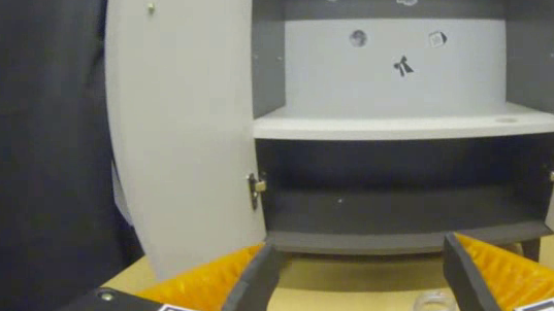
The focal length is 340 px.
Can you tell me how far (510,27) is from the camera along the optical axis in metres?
0.535

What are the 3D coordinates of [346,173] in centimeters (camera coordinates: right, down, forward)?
(15.5, 4.9, 74.6)

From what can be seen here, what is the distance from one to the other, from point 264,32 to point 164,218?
425 mm

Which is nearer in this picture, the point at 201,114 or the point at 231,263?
the point at 231,263

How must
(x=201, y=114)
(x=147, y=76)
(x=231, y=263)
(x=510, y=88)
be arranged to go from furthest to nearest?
(x=510, y=88) → (x=201, y=114) → (x=147, y=76) → (x=231, y=263)

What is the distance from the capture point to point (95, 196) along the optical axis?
981 mm

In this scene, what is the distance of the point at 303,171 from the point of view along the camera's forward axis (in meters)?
0.767

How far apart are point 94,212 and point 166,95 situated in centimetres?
90.5

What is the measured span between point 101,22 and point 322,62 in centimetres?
78.8

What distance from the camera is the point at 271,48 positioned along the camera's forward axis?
61.9 cm

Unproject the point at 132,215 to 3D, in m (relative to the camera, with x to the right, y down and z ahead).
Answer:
(-0.125, 0.064, 0.263)

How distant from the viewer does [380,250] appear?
49.5cm

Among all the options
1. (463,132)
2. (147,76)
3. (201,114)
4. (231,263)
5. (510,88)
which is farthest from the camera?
(510,88)

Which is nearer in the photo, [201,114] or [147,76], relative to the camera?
[147,76]

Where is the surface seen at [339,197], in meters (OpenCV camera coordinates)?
(0.127, 0.102, 0.686)

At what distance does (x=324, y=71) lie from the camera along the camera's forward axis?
2.355 ft

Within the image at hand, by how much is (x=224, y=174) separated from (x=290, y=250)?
205 millimetres

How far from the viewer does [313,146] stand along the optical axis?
739 mm

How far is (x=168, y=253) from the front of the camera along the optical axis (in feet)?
0.965

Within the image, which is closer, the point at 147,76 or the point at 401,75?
the point at 147,76

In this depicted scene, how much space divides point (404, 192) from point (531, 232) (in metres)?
0.300

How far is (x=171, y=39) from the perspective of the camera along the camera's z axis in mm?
278

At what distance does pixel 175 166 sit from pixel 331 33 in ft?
1.769
